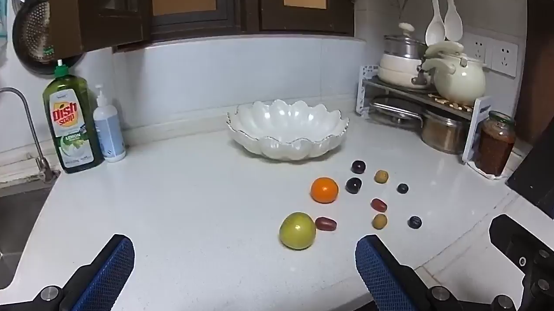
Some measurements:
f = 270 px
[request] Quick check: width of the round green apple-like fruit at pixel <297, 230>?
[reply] approx. 5 centimeters
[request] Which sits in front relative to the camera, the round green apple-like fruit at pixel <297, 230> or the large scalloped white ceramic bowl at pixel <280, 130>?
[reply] the round green apple-like fruit
